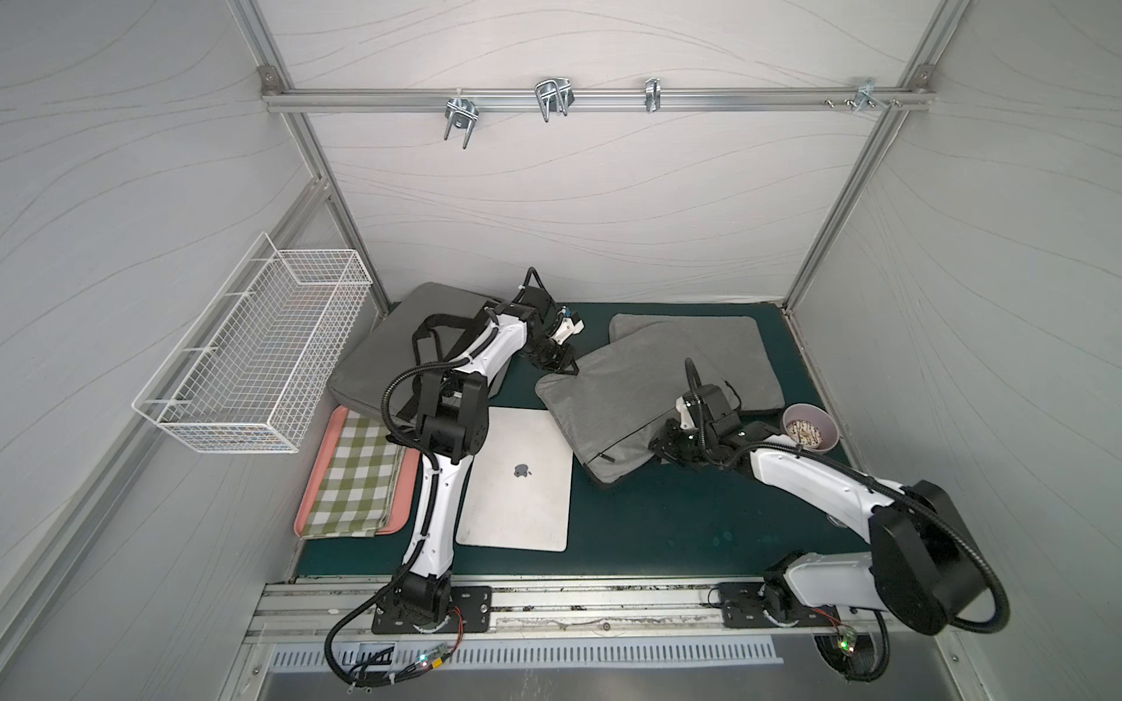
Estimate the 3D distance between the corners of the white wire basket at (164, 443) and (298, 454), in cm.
16.3
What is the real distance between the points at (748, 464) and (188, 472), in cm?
82.0
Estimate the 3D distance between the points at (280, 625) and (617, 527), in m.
0.620
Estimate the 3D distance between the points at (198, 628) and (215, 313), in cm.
47.1
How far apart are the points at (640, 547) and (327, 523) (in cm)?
60.9
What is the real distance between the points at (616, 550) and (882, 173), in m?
0.966
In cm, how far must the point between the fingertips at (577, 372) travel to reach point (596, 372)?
4.4
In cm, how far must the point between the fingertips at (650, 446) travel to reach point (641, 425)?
4.5
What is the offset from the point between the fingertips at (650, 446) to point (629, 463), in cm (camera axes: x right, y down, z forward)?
-4.8, 2.6, -3.1
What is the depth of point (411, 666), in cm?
68.8
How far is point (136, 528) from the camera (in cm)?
55.2
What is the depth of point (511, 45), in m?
0.776
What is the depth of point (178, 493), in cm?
60.1
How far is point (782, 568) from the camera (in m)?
0.663
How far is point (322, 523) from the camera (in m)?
0.830
